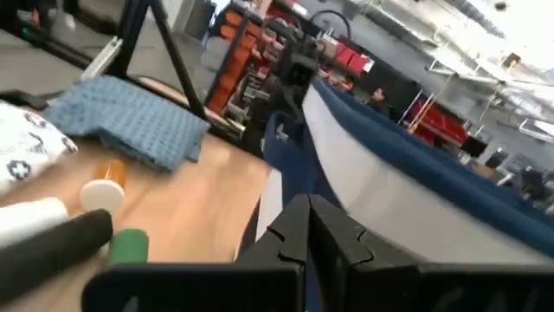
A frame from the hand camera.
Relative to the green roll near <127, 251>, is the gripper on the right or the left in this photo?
Right
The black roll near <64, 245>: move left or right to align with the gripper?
Right
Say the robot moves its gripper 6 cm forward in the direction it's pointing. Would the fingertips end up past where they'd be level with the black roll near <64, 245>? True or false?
False
